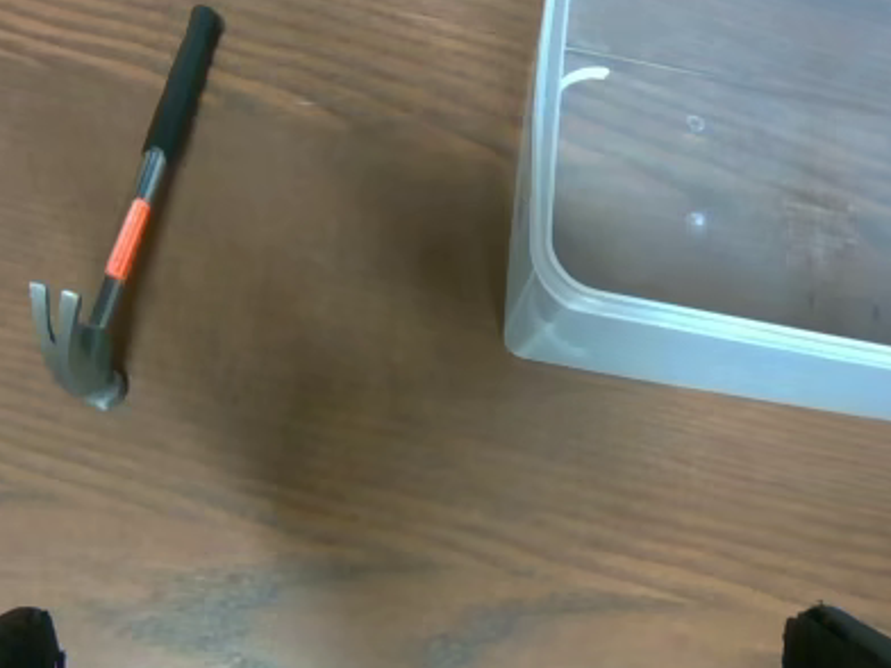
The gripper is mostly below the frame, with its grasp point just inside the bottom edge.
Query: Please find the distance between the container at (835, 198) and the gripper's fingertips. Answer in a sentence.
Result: The straight-line distance between the gripper tips and the container at (835, 198) is 13.8 inches.
